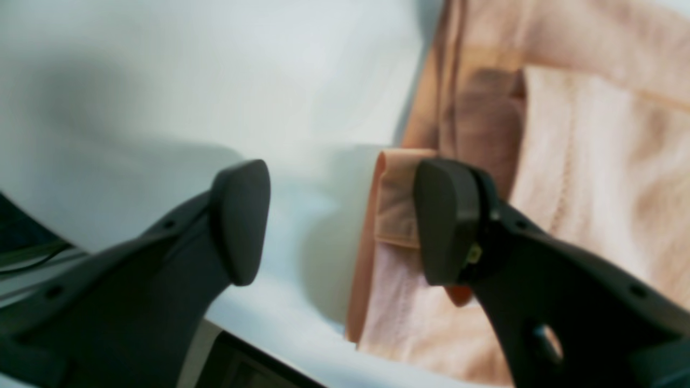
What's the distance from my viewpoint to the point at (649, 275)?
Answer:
It's roughly 11.3 centimeters from the lens.
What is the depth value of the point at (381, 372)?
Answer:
About 14.1 centimeters.
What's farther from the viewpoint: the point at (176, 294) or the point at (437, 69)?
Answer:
The point at (437, 69) is deeper.
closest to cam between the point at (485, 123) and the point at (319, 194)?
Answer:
The point at (485, 123) is closer to the camera.
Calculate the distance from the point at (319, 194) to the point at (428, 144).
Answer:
About 5.5 centimeters.
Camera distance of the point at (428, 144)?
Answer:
Roughly 12.6 centimeters from the viewpoint.
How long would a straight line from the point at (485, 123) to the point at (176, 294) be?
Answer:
Close to 12.0 centimeters.
